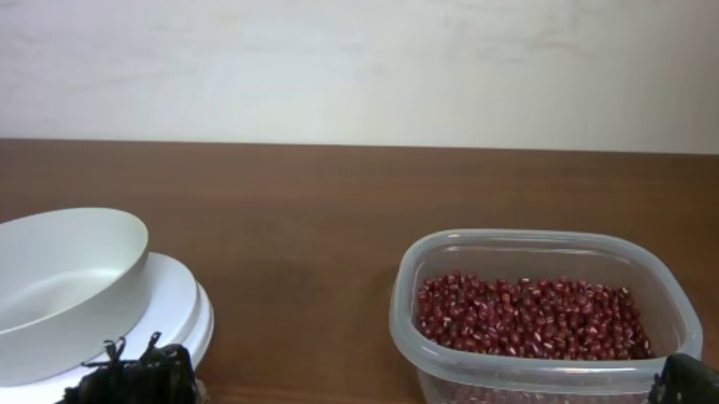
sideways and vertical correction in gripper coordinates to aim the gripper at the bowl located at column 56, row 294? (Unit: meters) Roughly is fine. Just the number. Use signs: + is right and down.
-0.25, 0.11
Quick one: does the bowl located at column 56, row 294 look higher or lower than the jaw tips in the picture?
higher
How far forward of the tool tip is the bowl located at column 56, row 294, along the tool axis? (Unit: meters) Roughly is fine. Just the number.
0.18
